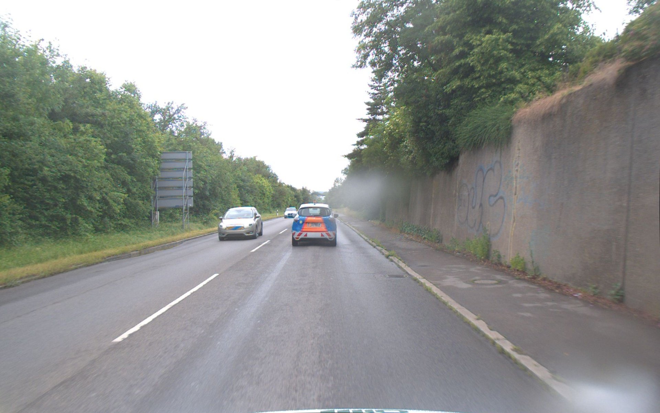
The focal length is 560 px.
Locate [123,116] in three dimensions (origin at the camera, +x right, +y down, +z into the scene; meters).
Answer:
(-11.42, -4.44, 29.88)

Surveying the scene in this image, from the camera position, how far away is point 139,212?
32297 mm

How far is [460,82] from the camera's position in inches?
597

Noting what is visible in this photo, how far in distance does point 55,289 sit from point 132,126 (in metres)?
25.0

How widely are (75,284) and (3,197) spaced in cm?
910

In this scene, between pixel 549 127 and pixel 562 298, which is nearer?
pixel 562 298

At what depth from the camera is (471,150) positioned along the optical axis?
51.7 feet

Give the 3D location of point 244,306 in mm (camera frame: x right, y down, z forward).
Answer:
(-1385, 1496, 8433)

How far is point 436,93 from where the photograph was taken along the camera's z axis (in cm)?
1757

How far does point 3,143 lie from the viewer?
57.6 feet

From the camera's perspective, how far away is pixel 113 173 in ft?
96.1

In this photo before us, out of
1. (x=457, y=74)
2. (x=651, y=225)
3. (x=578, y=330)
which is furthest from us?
(x=457, y=74)

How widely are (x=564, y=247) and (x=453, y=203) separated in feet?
27.8

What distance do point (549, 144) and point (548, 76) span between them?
4134 mm

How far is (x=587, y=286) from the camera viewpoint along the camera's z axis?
28.8ft

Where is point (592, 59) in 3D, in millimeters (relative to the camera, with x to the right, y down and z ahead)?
(5004, -2662, 10803)

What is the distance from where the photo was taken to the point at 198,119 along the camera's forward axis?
2095 inches

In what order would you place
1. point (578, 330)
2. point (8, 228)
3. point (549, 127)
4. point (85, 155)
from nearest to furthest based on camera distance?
point (578, 330)
point (549, 127)
point (8, 228)
point (85, 155)

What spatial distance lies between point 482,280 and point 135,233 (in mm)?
21266

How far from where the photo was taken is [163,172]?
34972mm

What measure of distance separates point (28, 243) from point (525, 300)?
1715 cm

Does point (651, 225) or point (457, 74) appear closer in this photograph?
point (651, 225)

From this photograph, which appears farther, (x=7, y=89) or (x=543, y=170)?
(x=7, y=89)
